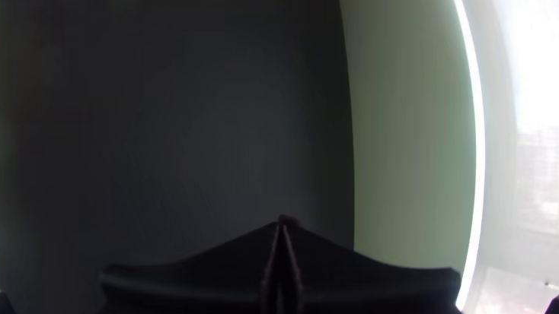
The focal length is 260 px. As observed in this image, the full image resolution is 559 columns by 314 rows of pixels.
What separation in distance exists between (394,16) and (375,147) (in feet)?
1.54

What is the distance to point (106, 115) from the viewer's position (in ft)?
2.13

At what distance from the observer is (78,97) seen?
60.8 cm

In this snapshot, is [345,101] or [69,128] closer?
[69,128]

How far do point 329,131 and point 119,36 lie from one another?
0.79 m

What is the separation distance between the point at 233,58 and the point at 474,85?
0.72 m

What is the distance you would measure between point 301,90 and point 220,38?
328 mm

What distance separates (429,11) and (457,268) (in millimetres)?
767

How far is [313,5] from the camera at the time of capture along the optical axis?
89.0 centimetres

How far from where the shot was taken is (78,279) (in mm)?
615

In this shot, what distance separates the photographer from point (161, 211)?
723mm

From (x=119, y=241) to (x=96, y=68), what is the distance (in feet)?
1.77

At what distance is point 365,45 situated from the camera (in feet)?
2.85

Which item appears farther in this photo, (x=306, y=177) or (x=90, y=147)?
(x=306, y=177)

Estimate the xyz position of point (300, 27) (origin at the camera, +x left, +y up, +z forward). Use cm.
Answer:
(-7.6, 47.1, 87.2)

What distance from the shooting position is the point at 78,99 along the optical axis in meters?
0.61

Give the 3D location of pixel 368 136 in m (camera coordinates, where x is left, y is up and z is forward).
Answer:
(-0.324, 0.076, 0.922)

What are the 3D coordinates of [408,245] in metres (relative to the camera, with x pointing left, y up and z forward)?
(-0.440, -0.299, 0.782)

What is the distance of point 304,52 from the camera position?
881 millimetres

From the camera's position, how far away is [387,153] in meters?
0.85

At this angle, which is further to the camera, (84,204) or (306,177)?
(306,177)
